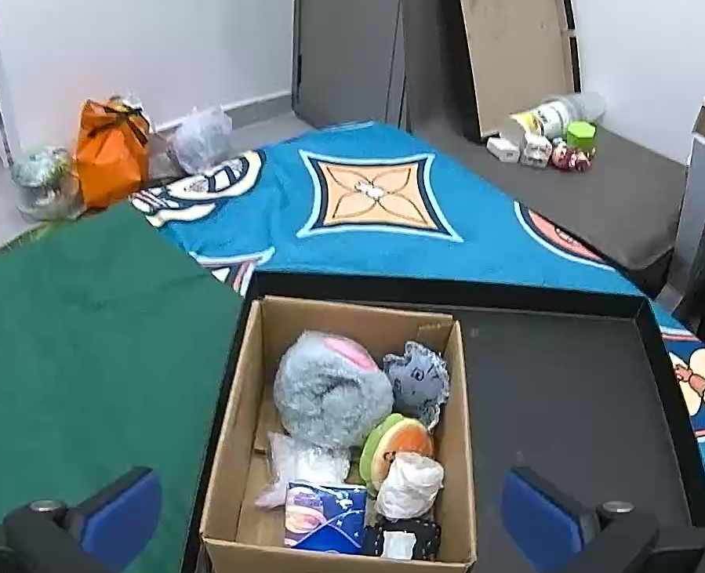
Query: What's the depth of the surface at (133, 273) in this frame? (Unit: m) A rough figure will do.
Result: 0.61 meters, roughly.
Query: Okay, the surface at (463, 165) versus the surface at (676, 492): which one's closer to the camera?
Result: It's the surface at (676, 492).
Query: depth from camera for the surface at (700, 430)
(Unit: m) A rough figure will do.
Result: 0.49 meters or so.
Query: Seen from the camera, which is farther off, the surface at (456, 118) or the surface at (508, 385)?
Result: The surface at (456, 118) is the farther one.
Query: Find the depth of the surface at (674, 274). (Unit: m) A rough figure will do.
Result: Approximately 0.84 meters.
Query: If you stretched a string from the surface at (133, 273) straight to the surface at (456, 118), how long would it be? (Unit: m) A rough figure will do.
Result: approx 0.61 meters
